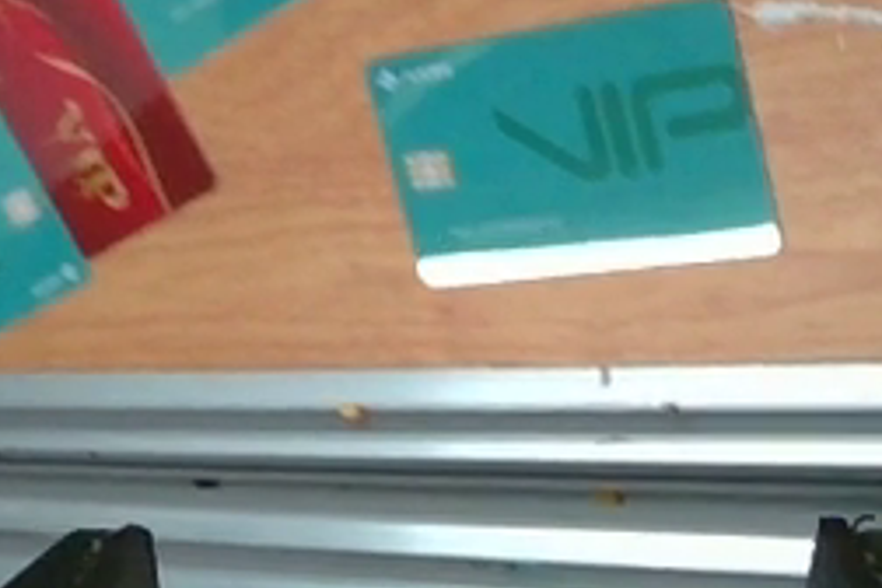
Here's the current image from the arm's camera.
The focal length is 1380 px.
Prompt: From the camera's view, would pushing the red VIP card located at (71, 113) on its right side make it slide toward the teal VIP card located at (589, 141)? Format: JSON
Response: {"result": "no"}

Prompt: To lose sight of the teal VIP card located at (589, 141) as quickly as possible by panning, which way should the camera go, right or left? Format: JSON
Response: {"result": "left"}

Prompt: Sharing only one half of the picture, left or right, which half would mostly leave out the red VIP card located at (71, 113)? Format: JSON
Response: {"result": "right"}

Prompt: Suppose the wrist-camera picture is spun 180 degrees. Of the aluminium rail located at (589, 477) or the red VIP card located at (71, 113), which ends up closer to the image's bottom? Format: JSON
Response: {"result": "the red VIP card"}

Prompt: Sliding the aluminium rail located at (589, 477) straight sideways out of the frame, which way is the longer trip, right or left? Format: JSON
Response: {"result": "left"}

